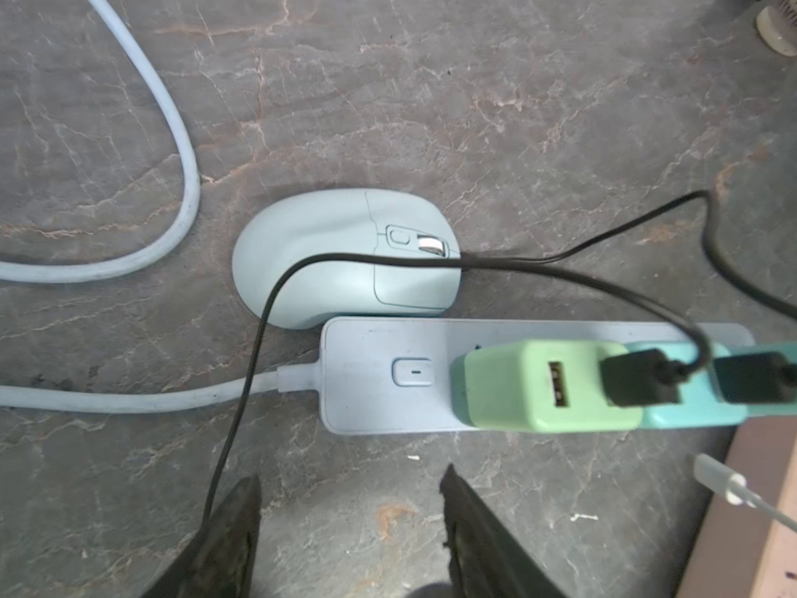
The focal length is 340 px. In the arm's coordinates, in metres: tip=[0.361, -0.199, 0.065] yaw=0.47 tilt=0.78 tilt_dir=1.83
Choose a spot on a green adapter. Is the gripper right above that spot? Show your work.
Green adapter: pixel (526, 384)
Spot straight below the gripper: (323, 460)
Error right in the picture ≈ 0.049 m
Error up in the picture ≈ 0.027 m
Picture right, in the arm's axes = (cos(yaw), sin(yaw)) = (cos(0.47), sin(0.47)) = (0.892, 0.453)
Picture up, in the arm's axes = (-sin(yaw), cos(yaw)) = (-0.453, 0.892)
Move = error right × picture right + error up × picture up = 0.049 × (0.892, 0.453) + 0.027 × (-0.453, 0.892) = (0.031, 0.046) m
Goal = tip + move = (0.361, -0.199) + (0.031, 0.046) = (0.392, -0.153) m
Distance to move = √(0.031² + 0.046²) = 0.055 m
Lined up (within 0.02 m)? 0.055 ≥ 0.02, so no
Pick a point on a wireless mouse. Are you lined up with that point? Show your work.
Wireless mouse: pixel (337, 221)
Spot straight below the gripper: (323, 460)
Error right in the picture ≈ 0.000 m
Error up in the picture ≈ 0.092 m
Picture right, in the arm's axes = (cos(yaw), sin(yaw)) = (cos(0.47), sin(0.47)) = (0.892, 0.453)
Picture up, in the arm's axes = (-sin(yaw), cos(yaw)) = (-0.453, 0.892)
Move = error right × picture right + error up × picture up = 0.000 × (0.892, 0.453) + 0.092 × (-0.453, 0.892) = (-0.042, 0.082) m
Goal = tip + move = (0.361, -0.199) + (-0.042, 0.082) = (0.319, -0.117) m
Distance to move = √((-0.042)² + 0.082²) = 0.092 m
Lined up (within 0.02 m)? 0.092 ≥ 0.02, so no
